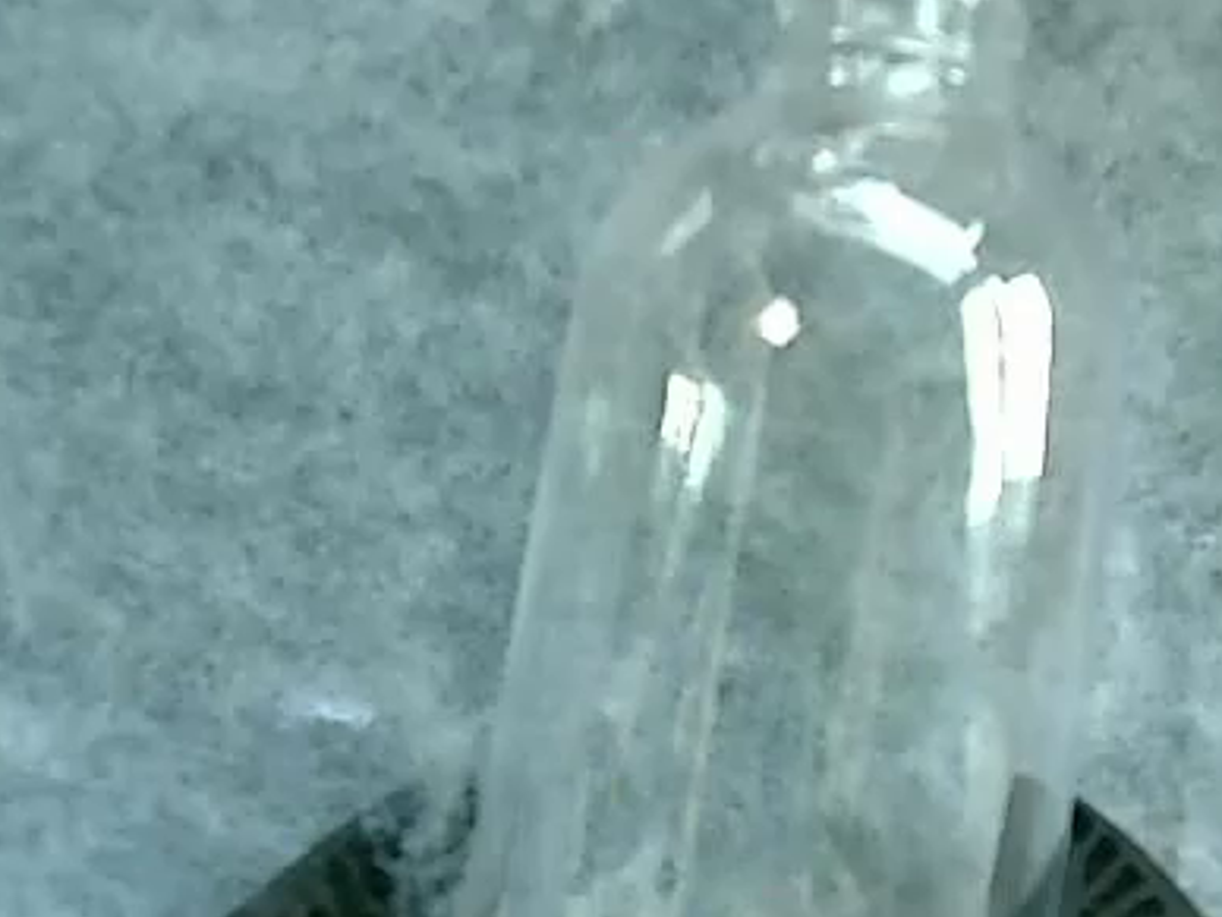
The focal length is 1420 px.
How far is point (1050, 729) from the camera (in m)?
0.132
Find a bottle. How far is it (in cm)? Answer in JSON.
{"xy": [776, 789], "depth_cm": 13.2}
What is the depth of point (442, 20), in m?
0.124
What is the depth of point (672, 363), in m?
0.132
